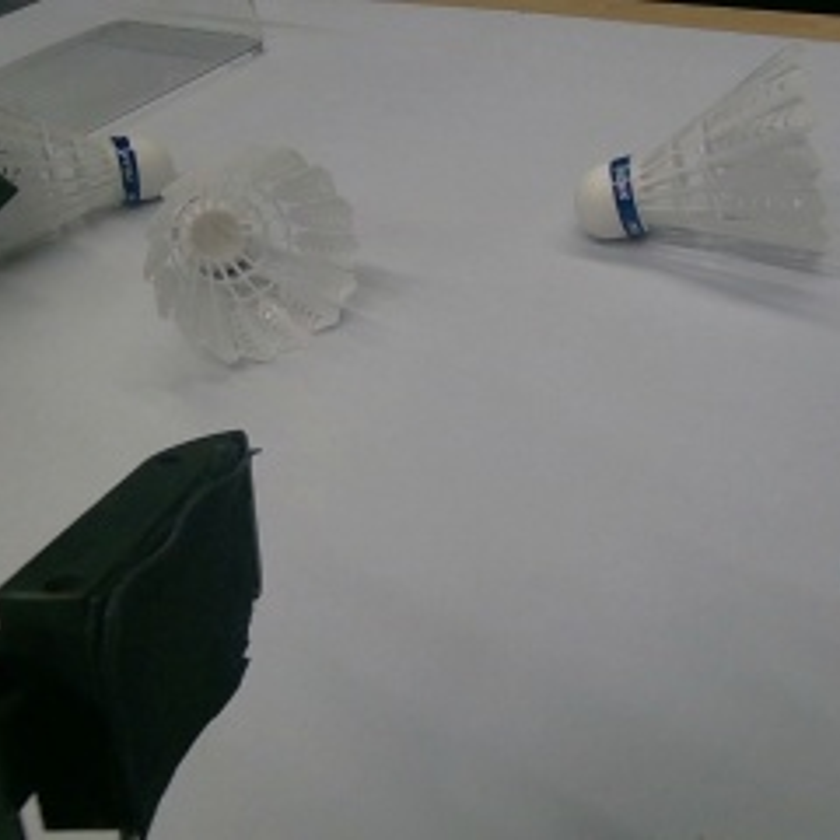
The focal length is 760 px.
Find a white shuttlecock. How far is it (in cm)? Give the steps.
Pixel: (250, 271)
Edges: (159, 299), (351, 213)
Size in pixels = √((351 − 159)² + (299 − 213)²) = 210 px
Physical size ≈ 6.2 cm
Distance from the camera = focal length × physical size / size in pixels = 760 × 6.2 / 210 = 22.4 cm
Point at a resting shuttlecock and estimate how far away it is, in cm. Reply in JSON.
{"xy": [78, 173], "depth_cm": 30.0}
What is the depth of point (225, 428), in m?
0.22
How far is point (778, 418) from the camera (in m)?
0.20
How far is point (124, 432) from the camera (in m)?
0.22
